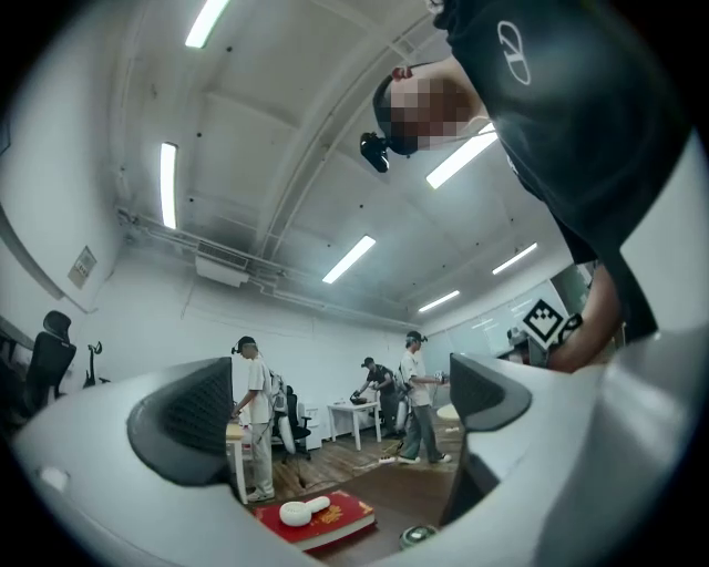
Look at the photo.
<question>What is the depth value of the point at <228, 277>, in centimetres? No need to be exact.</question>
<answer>Roughly 266 cm.</answer>
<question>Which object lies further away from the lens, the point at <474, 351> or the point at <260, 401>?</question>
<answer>The point at <474, 351>.</answer>
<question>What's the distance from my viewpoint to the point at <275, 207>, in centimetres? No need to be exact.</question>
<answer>Roughly 227 cm.</answer>
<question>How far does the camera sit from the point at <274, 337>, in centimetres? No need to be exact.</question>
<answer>Roughly 308 cm.</answer>
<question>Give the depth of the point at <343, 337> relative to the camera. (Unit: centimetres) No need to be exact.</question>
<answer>Roughly 410 cm.</answer>
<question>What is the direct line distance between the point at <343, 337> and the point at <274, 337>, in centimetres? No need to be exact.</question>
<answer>Roughly 172 cm.</answer>
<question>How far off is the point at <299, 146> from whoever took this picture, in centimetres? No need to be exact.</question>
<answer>Roughly 163 cm.</answer>
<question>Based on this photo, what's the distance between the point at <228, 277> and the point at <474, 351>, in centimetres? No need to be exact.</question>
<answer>Roughly 637 cm.</answer>
